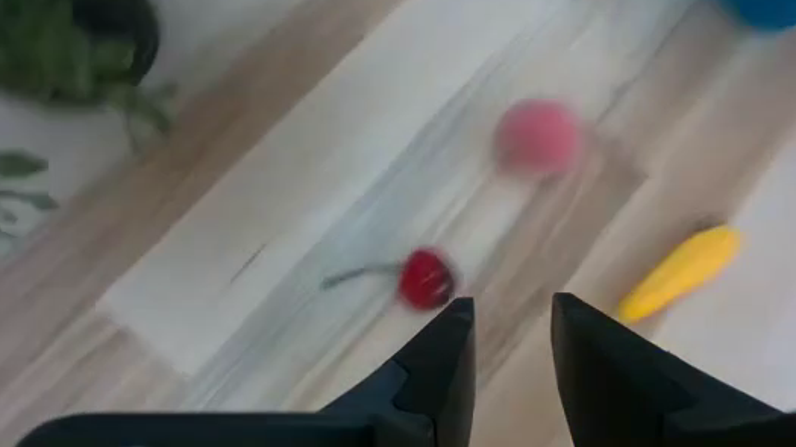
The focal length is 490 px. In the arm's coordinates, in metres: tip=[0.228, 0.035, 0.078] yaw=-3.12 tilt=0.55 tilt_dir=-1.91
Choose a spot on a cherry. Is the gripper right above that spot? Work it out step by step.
Cherry: at (423, 278)
Spot straight below the gripper: (445, 315)
Offset right in the picture ≈ -0.010 m
Offset up in the picture ≈ 0.014 m
Picture right, in the arm's axes = (cos(yaw), sin(yaw)) = (cos(-3.12), sin(-3.12)) = (-1.000, -0.022)
Picture up, in the arm's axes = (-sin(yaw), cos(yaw)) = (0.022, -1.000)
Move = offset right * picture right + offset up * picture up = -0.010 * (-1.000, -0.022) + 0.014 * (0.022, -1.000) = (0.010, -0.014) m
Goal = tip + move = (0.228, 0.035) + (0.010, -0.014) = (0.238, 0.021) m
Length of the move = sqrt(0.010^2 + (-0.014)^2) = 0.017 m
Lined up (within 0.02 m)? 0.017 < 0.02, so yes
